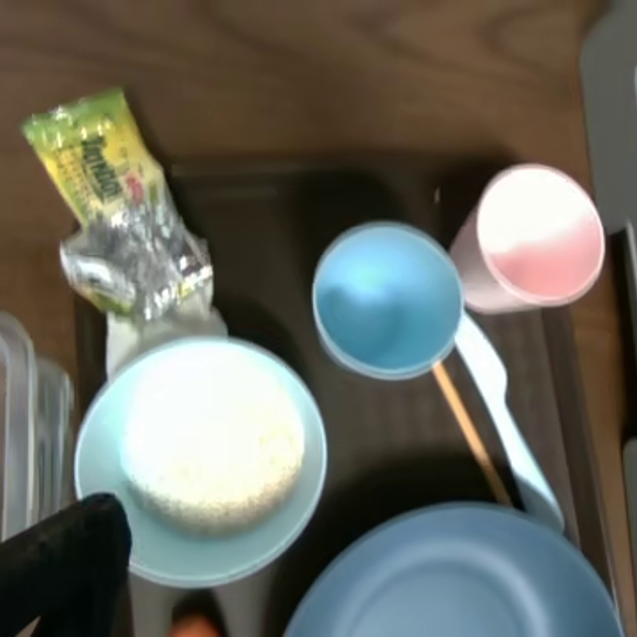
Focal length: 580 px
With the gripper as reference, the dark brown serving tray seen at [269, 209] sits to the left.
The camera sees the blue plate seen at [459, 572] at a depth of 34.6 cm.
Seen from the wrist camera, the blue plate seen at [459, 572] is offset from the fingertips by 3.5 cm right.
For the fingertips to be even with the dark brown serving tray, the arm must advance 28.2 cm.
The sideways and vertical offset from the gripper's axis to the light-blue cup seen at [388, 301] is 0.8 cm left and 7.3 cm down.
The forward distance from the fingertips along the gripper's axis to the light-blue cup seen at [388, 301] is 25.0 cm.
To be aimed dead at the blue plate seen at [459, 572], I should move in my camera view down.
